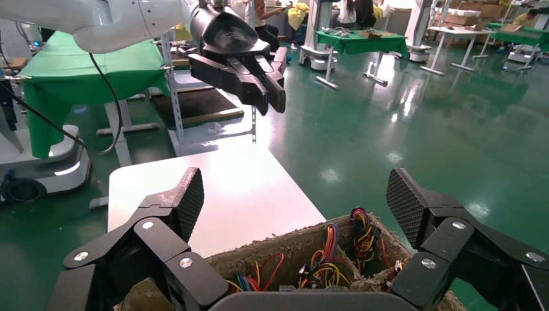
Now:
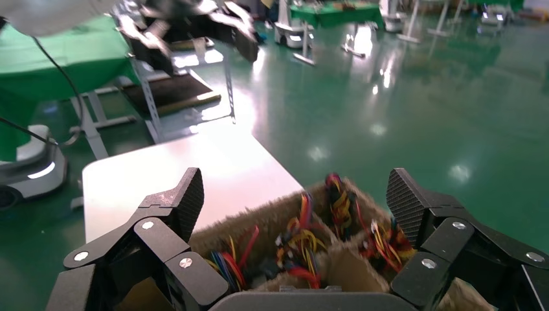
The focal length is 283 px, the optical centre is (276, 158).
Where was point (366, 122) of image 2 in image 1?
[383, 149]
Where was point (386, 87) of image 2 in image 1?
[405, 116]
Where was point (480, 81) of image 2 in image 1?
[503, 118]
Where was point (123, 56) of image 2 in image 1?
[158, 68]
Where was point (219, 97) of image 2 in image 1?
[241, 113]
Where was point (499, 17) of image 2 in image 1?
[527, 56]
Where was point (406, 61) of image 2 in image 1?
[428, 91]
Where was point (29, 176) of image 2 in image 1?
[55, 173]
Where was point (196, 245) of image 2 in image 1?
[222, 265]
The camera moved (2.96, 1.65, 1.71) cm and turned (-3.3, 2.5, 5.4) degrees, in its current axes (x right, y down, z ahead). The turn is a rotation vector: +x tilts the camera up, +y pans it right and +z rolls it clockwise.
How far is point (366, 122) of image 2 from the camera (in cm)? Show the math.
Same point in image 1: (383, 149)
Lens distortion: small
Without the rotation = (383, 149) rotated by (3.3, -2.5, -5.4) degrees = (368, 124)
Shift in x = 368 - 366 = 2 px, too small to triangulate
Depth by eye ≈ 244.7 cm
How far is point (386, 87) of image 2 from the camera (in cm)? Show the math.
Same point in image 1: (405, 116)
Lens distortion: small
Without the rotation = (405, 116) rotated by (3.3, -2.5, -5.4) degrees = (387, 89)
Shift in y = 89 - 87 = 2 px, too small to triangulate
Depth by eye ≈ 302.0 cm
